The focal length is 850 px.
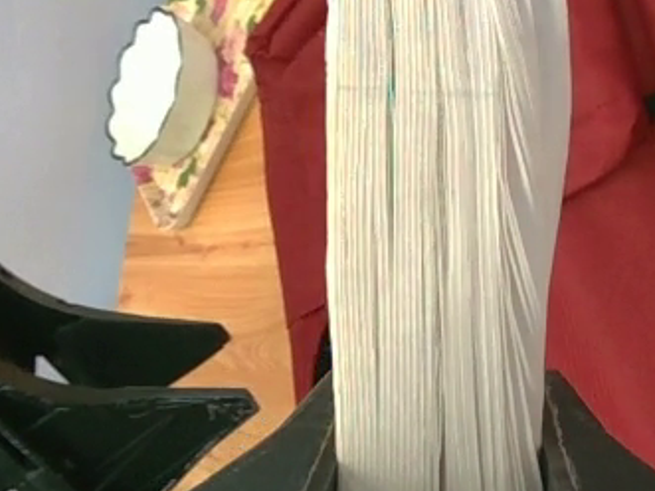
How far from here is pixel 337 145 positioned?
0.358ft

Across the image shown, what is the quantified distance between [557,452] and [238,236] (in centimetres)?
60.6

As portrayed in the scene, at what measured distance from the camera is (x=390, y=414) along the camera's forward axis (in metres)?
0.10

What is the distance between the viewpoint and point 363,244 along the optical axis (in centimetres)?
10.6

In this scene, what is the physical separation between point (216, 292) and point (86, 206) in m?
0.24

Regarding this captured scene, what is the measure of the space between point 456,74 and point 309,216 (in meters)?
0.46

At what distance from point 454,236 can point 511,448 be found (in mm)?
27

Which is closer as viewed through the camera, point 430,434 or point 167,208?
point 430,434

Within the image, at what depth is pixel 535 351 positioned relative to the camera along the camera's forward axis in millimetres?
104

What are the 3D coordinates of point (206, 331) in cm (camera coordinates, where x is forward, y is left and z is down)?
(45.3, 6.1, 4.5)

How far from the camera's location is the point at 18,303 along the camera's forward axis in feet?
1.40

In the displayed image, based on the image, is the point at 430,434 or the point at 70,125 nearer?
the point at 430,434

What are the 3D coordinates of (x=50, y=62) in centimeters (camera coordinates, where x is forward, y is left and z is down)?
(87.6, 26.4, -17.6)

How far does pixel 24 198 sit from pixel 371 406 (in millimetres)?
808

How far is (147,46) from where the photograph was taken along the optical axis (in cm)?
79.3

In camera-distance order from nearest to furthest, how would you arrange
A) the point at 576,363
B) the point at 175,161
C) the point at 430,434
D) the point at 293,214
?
the point at 430,434
the point at 576,363
the point at 293,214
the point at 175,161

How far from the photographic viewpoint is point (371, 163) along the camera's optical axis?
0.11 meters

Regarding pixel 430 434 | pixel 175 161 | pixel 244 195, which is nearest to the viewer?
pixel 430 434

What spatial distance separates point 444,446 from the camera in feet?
0.33

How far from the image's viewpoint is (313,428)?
0.372ft

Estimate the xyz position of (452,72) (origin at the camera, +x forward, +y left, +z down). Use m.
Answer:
(0.109, -0.016, -0.022)

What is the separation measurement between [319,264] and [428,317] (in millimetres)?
448
